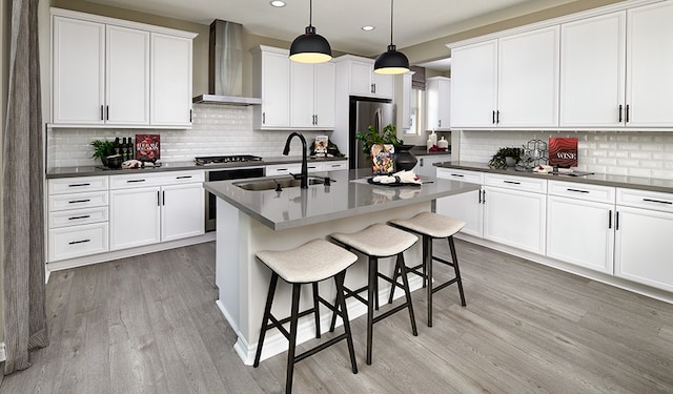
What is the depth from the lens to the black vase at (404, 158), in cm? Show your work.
Edges: (405, 144), (405, 170)
True size parallel to the image plane ≈ 21.1 cm
Size in pixels = 170 - 144 = 26 px
Focal length ≈ 380 px
Distance from the camera = focal length × true size / size in pixels = 380 × 21.1 / 26 = 308.4 cm
